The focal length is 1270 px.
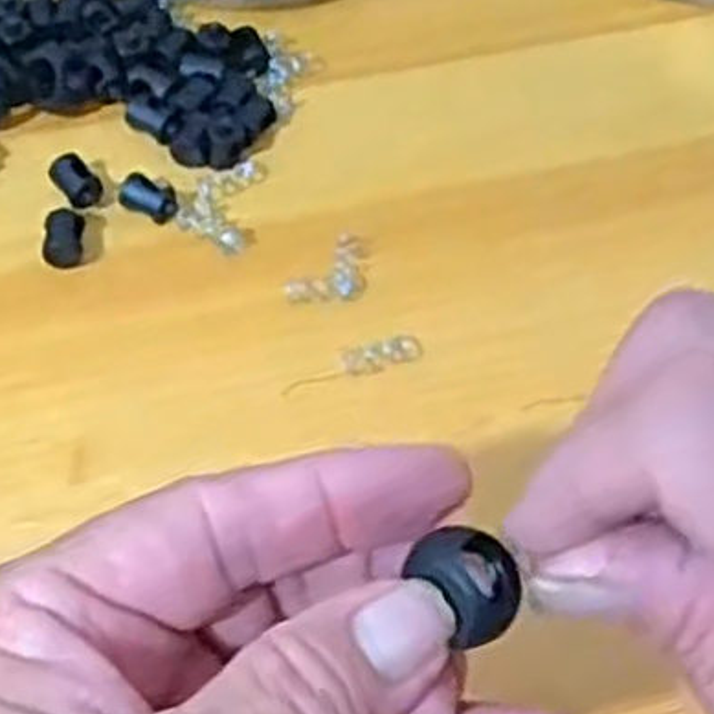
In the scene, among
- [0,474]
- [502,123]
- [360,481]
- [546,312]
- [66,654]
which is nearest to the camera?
[66,654]

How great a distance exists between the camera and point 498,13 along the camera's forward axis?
1.257 feet

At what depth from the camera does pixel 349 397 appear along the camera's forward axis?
297mm

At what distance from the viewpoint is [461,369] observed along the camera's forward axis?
306mm

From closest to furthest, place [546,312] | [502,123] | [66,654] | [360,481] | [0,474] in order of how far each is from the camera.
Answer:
[66,654] < [360,481] < [0,474] < [546,312] < [502,123]

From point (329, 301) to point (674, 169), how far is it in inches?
4.24

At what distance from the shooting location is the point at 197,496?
7.58 inches

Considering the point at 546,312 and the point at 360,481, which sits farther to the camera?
the point at 546,312

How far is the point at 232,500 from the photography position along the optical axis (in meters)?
0.193

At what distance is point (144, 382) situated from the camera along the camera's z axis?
292mm

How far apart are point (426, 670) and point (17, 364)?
145 mm

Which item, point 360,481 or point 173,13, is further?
point 173,13

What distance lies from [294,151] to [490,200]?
0.053m

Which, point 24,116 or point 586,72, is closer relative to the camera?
point 24,116

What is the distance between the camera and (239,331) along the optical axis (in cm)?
30.3

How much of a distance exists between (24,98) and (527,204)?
13.6 centimetres

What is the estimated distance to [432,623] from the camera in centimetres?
18.5

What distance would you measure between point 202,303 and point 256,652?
141mm

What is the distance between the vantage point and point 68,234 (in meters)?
0.306

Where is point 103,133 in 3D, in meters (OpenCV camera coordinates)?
(-0.067, -0.059, 0.333)

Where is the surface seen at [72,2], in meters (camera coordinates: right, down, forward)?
(-0.079, -0.099, 0.351)

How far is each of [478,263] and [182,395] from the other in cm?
8.5

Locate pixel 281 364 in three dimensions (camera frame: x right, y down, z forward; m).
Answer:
(-0.018, 0.002, 0.300)
